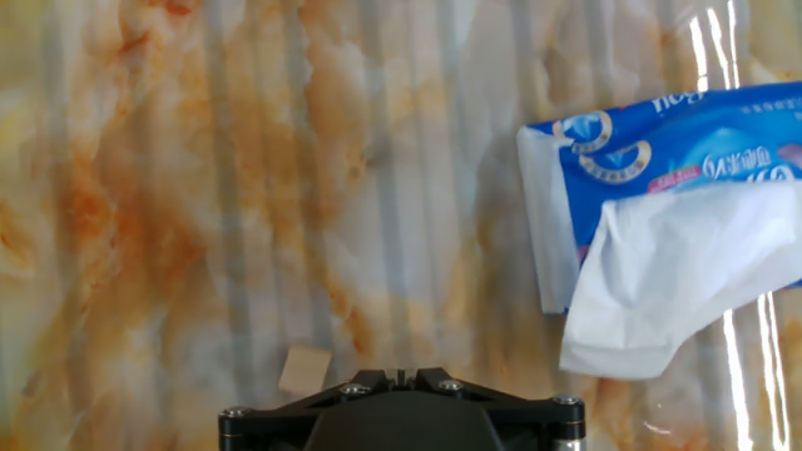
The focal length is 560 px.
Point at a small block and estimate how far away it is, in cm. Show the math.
Position in the image: (302, 380)
Endpoints: (298, 393), (311, 347)
Size in pixels = sqrt((311 - 298)^2 + (393 - 347)^2) = 48 px
True size ≈ 2.3 cm
Distance from the camera = focal length * true size / size in pixels = 560 * 2.3 / 48 = 26.8 cm
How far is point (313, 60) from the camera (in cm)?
29.4
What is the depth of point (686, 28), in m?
0.308
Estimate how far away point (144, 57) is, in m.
0.288
